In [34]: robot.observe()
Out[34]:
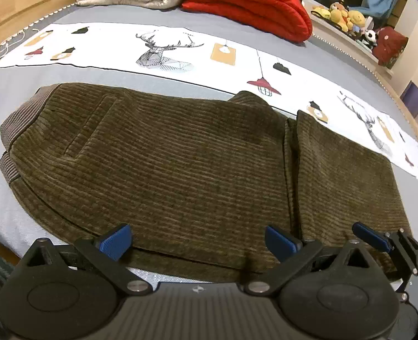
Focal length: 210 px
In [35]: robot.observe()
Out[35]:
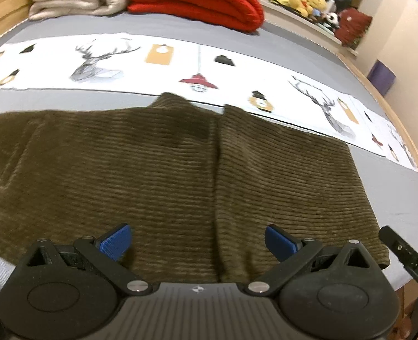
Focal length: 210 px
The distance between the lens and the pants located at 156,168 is 243 mm.
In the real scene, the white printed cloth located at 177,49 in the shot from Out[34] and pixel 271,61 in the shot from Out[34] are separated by 268 mm, point to point.
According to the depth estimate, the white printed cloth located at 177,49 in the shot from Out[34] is 430 mm from the camera.
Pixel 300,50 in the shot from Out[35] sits 856 mm from the camera.
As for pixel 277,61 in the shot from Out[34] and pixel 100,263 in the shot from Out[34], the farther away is pixel 277,61 in the shot from Out[34].
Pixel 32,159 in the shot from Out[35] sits 180 mm from the camera.
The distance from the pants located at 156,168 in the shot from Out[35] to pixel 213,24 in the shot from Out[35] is 787 mm.
